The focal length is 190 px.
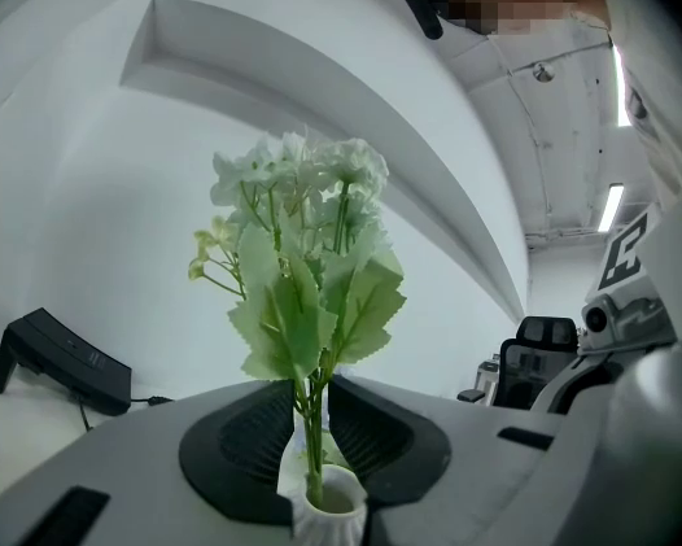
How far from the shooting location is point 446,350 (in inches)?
34.11

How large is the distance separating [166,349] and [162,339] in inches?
0.79

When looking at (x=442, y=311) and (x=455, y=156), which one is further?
(x=442, y=311)

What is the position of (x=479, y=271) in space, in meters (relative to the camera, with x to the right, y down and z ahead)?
(0.925, -0.016, 1.202)

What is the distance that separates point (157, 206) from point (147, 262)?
0.334ft

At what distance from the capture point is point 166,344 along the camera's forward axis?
0.24 m

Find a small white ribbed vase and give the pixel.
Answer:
(329, 525)

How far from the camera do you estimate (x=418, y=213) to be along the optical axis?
2.396 ft

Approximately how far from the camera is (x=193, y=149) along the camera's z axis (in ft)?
0.93

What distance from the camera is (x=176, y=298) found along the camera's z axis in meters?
0.26

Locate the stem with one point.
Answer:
(314, 422)

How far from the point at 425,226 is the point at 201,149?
77.1cm

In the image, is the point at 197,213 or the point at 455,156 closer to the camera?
the point at 197,213

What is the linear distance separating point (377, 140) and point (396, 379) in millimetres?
768

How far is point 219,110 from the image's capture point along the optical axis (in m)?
0.31

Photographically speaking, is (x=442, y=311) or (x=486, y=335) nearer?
(x=442, y=311)

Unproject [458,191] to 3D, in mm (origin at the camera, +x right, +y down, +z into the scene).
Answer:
(441, -303, 664)

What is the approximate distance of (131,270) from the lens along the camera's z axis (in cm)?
21.7

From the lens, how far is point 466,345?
1.05 m
